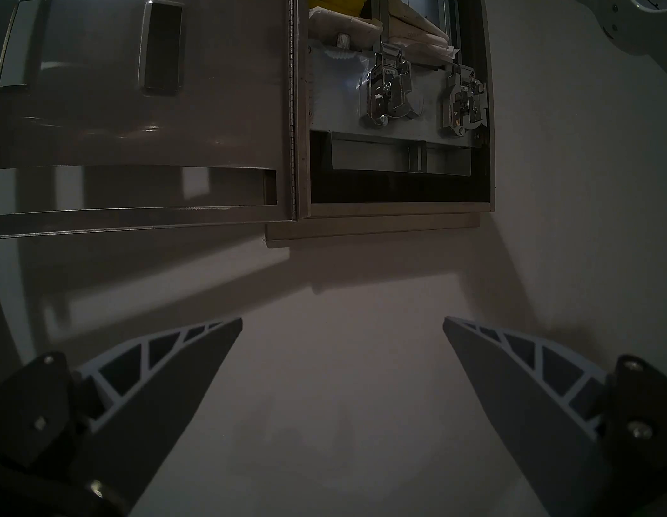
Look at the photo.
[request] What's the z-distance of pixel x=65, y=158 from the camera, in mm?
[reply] Maybe 208 mm.
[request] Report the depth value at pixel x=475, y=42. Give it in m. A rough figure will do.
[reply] Pixel x=475, y=42 sits about 0.38 m away.
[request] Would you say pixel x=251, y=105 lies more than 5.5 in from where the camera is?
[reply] Yes.
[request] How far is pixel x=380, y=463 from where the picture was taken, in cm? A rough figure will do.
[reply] Its depth is about 47 cm.
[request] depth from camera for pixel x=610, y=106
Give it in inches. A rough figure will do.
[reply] Maybe 22 in.
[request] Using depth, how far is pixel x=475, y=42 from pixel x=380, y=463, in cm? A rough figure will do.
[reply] Best guess: 65 cm.
